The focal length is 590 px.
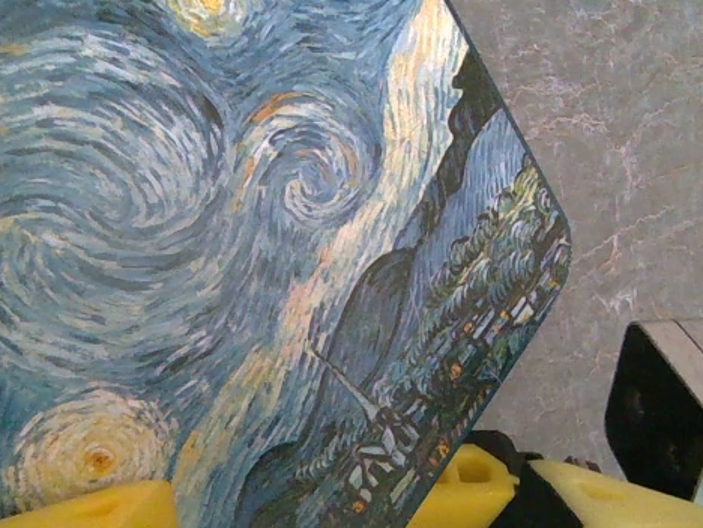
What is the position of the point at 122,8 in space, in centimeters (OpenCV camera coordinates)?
(-3.5, -3.9, 8.9)

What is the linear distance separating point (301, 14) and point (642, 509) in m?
0.09

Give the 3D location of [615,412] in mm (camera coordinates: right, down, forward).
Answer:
(71, 40, 160)

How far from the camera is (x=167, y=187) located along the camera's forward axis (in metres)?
0.09

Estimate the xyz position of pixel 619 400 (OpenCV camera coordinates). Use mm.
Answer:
(71, 36, 158)

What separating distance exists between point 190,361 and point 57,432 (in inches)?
0.86

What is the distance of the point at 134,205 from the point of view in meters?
0.09

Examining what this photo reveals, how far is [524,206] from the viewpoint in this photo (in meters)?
0.14

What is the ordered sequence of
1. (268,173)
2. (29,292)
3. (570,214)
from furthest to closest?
(570,214), (268,173), (29,292)

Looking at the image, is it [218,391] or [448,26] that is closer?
[218,391]

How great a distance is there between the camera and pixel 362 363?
0.381 ft

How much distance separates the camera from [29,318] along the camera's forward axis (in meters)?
0.08

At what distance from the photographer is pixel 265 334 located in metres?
0.10

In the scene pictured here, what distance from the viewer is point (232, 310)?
100 millimetres

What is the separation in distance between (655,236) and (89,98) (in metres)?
0.30

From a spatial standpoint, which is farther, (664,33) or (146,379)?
(664,33)

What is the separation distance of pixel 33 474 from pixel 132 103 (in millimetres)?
57

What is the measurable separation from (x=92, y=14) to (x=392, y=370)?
3.24 inches

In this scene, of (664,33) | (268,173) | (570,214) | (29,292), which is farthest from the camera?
(664,33)

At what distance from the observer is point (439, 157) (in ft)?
0.41

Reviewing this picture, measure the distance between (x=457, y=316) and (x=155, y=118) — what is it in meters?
0.07

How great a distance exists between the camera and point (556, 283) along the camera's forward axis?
0.15 metres
